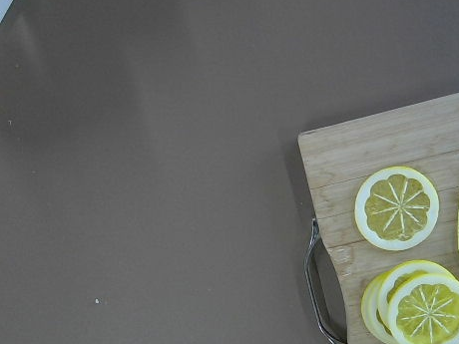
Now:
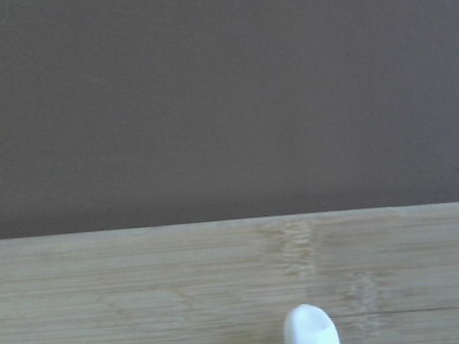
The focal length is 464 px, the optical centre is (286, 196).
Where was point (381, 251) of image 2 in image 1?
out of view
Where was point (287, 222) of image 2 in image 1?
out of view
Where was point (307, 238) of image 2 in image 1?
out of view
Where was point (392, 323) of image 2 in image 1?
out of view
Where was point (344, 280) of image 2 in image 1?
out of view
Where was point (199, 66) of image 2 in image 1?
out of view
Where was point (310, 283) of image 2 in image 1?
out of view
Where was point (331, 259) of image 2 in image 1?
out of view
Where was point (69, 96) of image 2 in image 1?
out of view
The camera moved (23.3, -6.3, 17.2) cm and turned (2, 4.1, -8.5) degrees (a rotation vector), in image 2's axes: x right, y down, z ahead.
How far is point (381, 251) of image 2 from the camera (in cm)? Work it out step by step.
Match in image 1: out of view, so can't triangulate
Depth ≈ 15.8 cm
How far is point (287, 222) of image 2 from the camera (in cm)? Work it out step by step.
Match in image 1: out of view, so can't triangulate
Depth ≈ 15.8 cm
